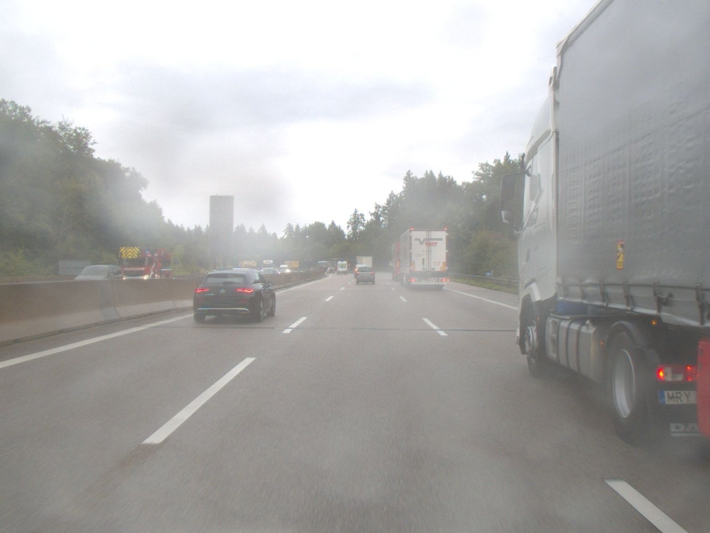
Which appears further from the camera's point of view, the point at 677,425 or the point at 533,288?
the point at 533,288

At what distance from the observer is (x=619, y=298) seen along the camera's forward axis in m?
6.74

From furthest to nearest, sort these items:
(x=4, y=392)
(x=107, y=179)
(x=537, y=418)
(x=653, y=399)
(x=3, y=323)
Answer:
(x=107, y=179), (x=3, y=323), (x=4, y=392), (x=537, y=418), (x=653, y=399)

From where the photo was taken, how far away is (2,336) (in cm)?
1334

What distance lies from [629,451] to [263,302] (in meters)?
13.9

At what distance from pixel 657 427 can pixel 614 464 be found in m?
0.54

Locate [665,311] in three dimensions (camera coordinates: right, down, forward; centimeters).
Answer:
(225, 31, 545)

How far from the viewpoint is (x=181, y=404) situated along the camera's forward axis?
846 centimetres

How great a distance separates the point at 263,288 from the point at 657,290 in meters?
13.8

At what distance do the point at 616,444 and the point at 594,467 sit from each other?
0.26 metres

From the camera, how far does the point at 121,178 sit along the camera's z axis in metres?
63.8

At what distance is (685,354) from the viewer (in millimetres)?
5484

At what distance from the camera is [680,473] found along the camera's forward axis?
5.40 metres

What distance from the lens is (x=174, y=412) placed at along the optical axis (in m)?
7.98

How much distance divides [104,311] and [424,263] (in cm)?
3355

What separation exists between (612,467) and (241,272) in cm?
1371

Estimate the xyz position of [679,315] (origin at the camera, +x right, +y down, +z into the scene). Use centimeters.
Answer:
(237, 34, 549)

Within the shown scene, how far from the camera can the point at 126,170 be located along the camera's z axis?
209ft

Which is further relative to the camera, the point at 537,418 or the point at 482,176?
the point at 482,176

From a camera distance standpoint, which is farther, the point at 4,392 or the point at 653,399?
the point at 4,392

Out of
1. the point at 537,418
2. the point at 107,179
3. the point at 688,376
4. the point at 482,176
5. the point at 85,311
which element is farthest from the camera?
the point at 107,179

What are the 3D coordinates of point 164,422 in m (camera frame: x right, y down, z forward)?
(-1.86, 1.44, 7.51)

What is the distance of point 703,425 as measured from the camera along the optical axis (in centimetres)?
531
